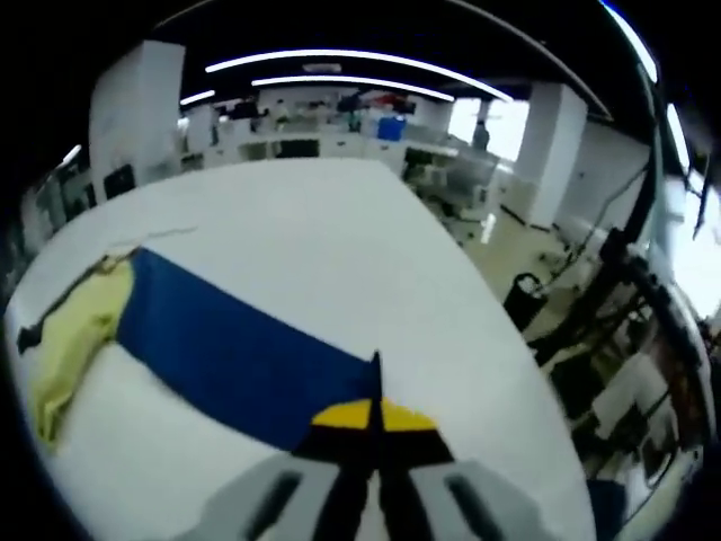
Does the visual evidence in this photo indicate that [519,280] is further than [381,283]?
Yes

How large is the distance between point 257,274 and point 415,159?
306.1cm

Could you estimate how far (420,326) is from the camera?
0.220 metres

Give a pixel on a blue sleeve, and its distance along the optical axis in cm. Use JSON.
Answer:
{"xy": [237, 361], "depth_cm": 16.4}

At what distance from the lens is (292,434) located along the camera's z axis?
12.9 cm

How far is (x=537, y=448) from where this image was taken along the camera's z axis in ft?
0.410

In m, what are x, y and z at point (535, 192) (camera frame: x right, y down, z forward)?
(2.410, -1.456, 2.592)

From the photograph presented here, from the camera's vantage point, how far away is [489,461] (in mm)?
123

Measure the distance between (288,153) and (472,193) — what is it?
2.384 meters

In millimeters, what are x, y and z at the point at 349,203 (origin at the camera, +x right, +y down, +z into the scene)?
(-39, -175, 441)

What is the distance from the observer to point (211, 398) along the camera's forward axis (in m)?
0.135

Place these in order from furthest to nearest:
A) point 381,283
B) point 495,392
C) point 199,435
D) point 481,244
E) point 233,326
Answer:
point 481,244 > point 381,283 > point 233,326 > point 495,392 > point 199,435

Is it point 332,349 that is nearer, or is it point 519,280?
point 332,349

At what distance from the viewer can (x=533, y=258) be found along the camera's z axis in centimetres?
217.2

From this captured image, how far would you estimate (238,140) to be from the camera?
1.695m

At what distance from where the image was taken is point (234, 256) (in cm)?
27.5

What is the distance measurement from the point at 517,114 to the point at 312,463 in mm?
5881

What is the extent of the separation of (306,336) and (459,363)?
134mm
